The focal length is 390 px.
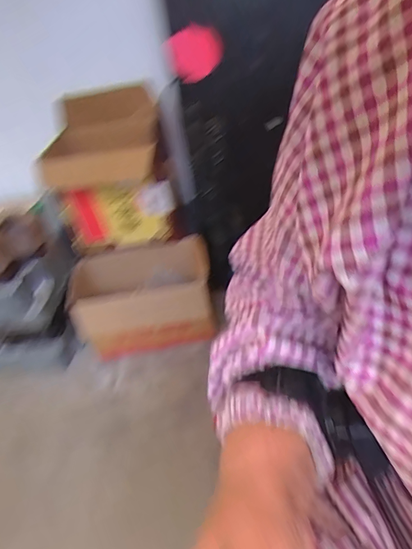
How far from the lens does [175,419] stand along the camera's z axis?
0.83 meters

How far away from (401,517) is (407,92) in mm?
268

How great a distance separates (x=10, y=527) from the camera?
2.340 feet

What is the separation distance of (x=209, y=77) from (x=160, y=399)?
70.3 cm

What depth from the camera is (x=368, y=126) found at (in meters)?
0.15

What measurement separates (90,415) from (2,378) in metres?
0.24

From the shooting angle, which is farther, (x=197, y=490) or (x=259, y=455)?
(x=197, y=490)

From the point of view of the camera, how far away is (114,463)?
779 millimetres

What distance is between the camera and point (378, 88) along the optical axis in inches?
5.94

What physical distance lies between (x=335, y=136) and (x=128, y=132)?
91.0cm

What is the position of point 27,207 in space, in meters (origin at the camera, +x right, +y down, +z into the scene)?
(-0.468, -0.175, 1.020)

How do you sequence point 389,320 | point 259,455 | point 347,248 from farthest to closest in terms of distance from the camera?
point 259,455 → point 389,320 → point 347,248

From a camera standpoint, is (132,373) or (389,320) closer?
(389,320)

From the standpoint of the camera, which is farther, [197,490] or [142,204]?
[142,204]

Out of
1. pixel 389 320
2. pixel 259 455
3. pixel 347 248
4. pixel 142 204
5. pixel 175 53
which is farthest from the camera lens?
pixel 142 204

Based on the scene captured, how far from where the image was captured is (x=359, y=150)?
16.0 centimetres

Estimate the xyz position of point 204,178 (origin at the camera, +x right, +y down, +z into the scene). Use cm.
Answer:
(-0.5, -22.3, 90.6)

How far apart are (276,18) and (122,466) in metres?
0.94

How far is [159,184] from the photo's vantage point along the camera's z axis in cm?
83.8

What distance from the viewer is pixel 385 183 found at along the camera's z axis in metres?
0.14

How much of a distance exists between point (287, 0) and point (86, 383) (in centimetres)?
91.6

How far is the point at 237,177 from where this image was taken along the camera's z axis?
3.100ft

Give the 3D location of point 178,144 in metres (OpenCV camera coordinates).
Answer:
(-0.064, -0.305, 0.912)
